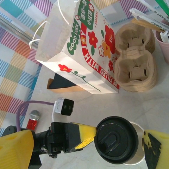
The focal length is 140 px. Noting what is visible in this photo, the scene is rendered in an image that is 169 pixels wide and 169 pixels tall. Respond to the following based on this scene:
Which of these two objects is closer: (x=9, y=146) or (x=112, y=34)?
(x=9, y=146)

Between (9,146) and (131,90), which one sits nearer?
(9,146)

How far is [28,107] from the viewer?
803 millimetres

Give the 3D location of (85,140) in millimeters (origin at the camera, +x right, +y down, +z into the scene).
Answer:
(2, 115, 286)

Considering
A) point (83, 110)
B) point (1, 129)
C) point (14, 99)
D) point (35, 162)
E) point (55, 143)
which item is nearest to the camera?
point (55, 143)

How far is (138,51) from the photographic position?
0.386 meters

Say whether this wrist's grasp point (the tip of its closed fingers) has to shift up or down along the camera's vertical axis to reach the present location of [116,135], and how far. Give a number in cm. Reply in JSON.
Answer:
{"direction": "down", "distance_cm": 5.8}

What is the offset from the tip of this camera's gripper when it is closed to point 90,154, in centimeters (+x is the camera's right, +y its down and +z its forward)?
(2.0, 19.3, 35.7)

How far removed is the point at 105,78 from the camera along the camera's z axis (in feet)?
1.353

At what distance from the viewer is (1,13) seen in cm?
74.2

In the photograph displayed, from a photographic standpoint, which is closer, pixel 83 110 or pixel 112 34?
pixel 112 34

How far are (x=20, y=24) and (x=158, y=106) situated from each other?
0.814 meters

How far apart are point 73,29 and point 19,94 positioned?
2.198 ft

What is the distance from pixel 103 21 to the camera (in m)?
0.431

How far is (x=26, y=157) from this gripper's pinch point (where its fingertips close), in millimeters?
40

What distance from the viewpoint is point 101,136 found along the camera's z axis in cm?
27.3

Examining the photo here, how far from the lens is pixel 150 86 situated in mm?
369

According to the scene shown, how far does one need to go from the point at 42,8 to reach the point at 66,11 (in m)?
0.332

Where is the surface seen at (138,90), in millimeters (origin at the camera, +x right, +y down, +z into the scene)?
(148, 16, 375)

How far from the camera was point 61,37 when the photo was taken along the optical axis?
17.18 inches

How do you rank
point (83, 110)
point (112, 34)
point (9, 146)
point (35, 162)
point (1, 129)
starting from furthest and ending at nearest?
point (1, 129)
point (83, 110)
point (112, 34)
point (35, 162)
point (9, 146)

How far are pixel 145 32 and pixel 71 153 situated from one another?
0.471 meters

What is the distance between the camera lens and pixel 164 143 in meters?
0.069

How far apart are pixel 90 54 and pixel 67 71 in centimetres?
7.9

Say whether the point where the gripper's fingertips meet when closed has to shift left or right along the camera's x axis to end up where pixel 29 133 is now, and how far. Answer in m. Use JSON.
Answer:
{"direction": "left", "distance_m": 0.037}

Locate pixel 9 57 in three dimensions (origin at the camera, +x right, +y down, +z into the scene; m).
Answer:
(-0.439, -0.160, 0.808)

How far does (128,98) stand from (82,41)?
0.239m
